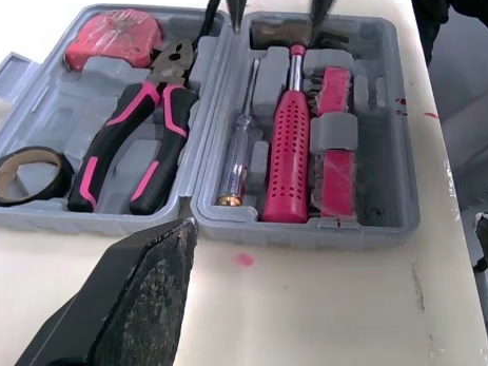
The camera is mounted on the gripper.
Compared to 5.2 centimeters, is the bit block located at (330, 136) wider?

nope

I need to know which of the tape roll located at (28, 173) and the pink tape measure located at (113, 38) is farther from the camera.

the pink tape measure

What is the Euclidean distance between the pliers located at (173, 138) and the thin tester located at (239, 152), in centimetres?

3.9 centimeters

